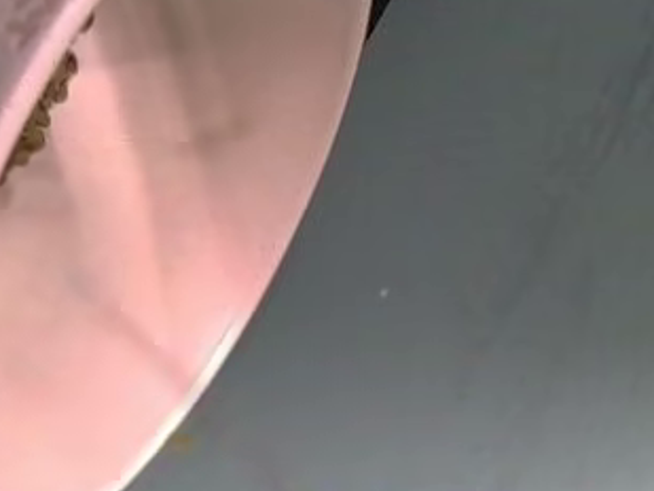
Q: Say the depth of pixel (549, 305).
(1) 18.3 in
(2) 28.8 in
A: (2) 28.8 in
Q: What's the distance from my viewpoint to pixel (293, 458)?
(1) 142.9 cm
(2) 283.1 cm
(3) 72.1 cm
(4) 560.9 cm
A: (3) 72.1 cm
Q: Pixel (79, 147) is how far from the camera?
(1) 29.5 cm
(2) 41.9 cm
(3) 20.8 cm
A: (3) 20.8 cm
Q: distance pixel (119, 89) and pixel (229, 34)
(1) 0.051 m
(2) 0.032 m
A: (2) 0.032 m
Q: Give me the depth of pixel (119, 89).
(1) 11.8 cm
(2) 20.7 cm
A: (2) 20.7 cm
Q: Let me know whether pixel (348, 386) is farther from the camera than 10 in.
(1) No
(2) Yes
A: (2) Yes
